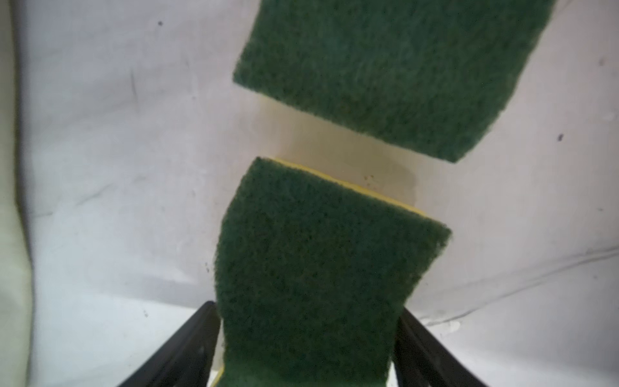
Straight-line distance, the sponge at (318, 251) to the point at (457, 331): 8.9 centimeters.
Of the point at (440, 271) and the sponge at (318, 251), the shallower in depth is the sponge at (318, 251).
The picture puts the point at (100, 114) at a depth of 7.8 centimeters.
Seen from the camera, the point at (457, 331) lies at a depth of 10.3 centimeters.
